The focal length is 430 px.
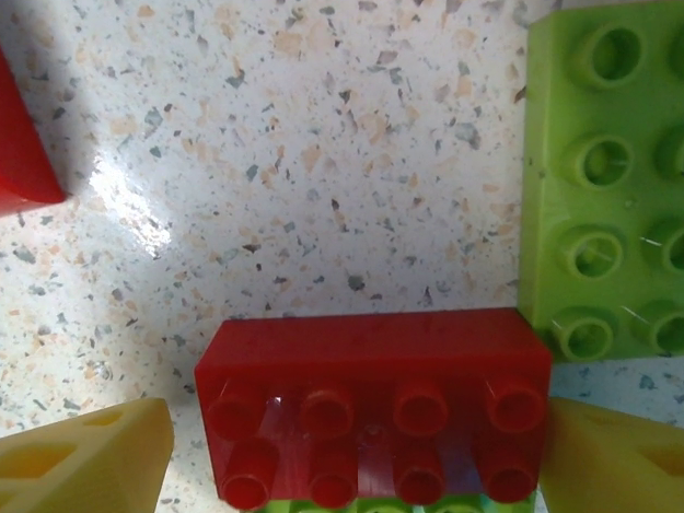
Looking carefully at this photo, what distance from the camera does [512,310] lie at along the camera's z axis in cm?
9.0

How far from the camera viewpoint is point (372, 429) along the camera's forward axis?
80 mm

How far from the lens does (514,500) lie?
0.264ft

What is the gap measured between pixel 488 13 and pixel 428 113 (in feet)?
0.063

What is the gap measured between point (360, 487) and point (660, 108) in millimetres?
87

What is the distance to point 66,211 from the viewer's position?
0.286 feet

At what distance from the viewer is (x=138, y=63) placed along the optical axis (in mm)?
78

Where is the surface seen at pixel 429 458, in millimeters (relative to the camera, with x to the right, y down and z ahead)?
(16, 37, 78)

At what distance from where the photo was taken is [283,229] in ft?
0.287

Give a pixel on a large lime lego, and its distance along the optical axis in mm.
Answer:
(603, 177), 72 mm

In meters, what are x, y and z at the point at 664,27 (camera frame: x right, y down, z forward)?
(0.050, -0.036, 0.066)

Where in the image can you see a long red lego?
[373,403]

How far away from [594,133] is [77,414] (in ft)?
0.409

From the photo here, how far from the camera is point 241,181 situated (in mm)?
85

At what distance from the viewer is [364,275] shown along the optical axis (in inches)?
3.55

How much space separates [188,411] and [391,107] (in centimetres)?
8.2
